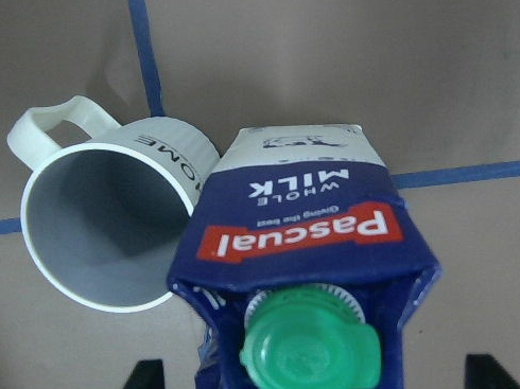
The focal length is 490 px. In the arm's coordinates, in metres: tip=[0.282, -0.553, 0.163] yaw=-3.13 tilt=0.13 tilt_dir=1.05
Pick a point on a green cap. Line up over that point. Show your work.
Green cap: at (309, 351)
Where the gripper would land: (311, 367)
Error right in the picture ≈ -0.001 m
Error up in the picture ≈ 0.025 m
Picture right, in the arm's axes = (cos(yaw), sin(yaw)) = (cos(-3.13), sin(-3.13)) = (-1.000, -0.012)
Picture up, in the arm's axes = (-sin(yaw), cos(yaw)) = (0.012, -1.000)
Move = error right · picture right + error up · picture up = -0.001 · (-1.000, -0.012) + 0.025 · (0.012, -1.000) = (0.001, -0.025) m
New position = tip + move = (0.282, -0.553) + (0.001, -0.025) = (0.283, -0.578) m
Length of the move = √(0.001² + (-0.025)²) = 0.025 m
Lined up before the move (within 0.02 m)? 0.025 ≥ 0.02, so no
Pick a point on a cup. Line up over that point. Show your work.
Cup: at (108, 202)
Where the gripper would land: (311, 367)
Error right in the picture ≈ -0.124 m
Error up in the picture ≈ 0.019 m
Picture right, in the arm's axes = (cos(yaw), sin(yaw)) = (cos(-3.13), sin(-3.13)) = (-1.000, -0.012)
Picture up, in the arm's axes = (-sin(yaw), cos(yaw)) = (0.012, -1.000)
Move = error right · picture right + error up · picture up = -0.124 · (-1.000, -0.012) + 0.019 · (0.012, -1.000) = (0.124, -0.018) m
New position = tip + move = (0.282, -0.553) + (0.124, -0.018) = (0.406, -0.571) m
Length of the move = √(0.124² + (-0.018)²) = 0.125 m
Lined up before the move (within 0.02 m)? 0.125 ≥ 0.02, so no
